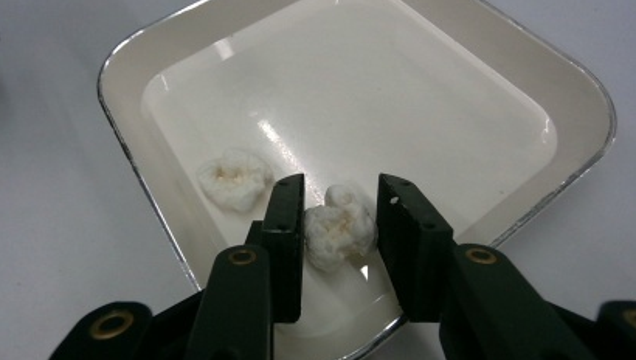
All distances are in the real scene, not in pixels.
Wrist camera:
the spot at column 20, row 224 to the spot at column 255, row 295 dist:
12.0 cm
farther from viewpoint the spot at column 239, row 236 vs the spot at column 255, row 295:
the spot at column 239, row 236
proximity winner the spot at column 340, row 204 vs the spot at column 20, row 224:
the spot at column 340, row 204
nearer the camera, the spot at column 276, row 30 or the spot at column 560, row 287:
the spot at column 560, row 287
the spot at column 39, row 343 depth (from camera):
10.2 cm
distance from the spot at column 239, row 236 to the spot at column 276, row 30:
10.3 cm
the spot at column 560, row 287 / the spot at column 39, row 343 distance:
16.3 cm
